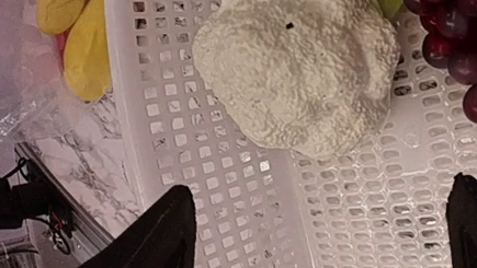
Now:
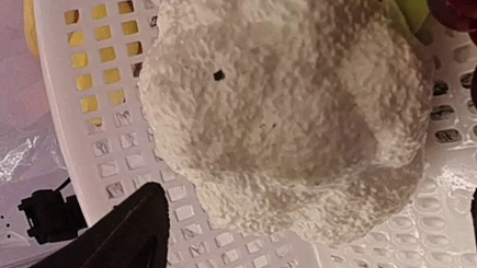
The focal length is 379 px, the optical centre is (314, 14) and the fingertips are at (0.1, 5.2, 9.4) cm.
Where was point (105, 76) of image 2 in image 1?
[158, 38]
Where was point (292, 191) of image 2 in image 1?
[321, 102]
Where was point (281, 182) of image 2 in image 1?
[318, 92]
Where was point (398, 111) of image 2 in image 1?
[384, 56]
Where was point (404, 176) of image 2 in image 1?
[379, 106]
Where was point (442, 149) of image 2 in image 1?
[399, 99]
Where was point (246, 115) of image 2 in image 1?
[305, 48]
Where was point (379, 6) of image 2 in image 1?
[372, 2]
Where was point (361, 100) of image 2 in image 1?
[365, 48]
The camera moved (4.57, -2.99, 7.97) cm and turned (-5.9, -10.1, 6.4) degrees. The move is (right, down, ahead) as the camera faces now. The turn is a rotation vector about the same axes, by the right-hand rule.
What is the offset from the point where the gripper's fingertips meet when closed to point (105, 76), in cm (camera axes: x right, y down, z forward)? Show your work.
Same point in image 1: (158, 38)
Lens distortion: too large to triangulate
Depth by eye ≈ 16.7 cm
Right of the camera ≈ -10.4 cm
Down from the camera ≈ 3.1 cm
Offset = (right, down, depth) − fingertips = (-10.4, 3.1, 16.7) − (0.1, 5.2, 9.4) = (-10.5, -2.1, 7.3) cm
Would closing now pinch that exact spot? no
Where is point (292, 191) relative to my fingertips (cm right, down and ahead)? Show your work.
Same point in image 1: (321, 102)
Lens distortion: large, but it mostly cancels out here
Corrected for the turn = (321, 102) rotated by (5.9, 10.1, -6.4) degrees = (396, 58)
Parallax in y = 58 − 191 = -133 px
Pixels from centre = 58 − 14 = 44 px
Depth = (focal length × move down − pixels from centre × move ahead) ÷ parallax = (379 × (-2.99) − 44 × 7.97) ÷ (-133) = (-1133.21 − 350.68) ÷ (-133) = -1483.89 ÷ (-133) = 11.2 cm
Right of the camera ≈ -0.7 cm
Down from the camera ≈ 5.7 cm
Offset = (right, down, depth) − fingertips = (-0.7, 5.7, 11.2) − (0.1, 5.2, 9.4) = (-0.8, 0.5, 1.8) cm
Would closing now pinch that exact spot? maybe
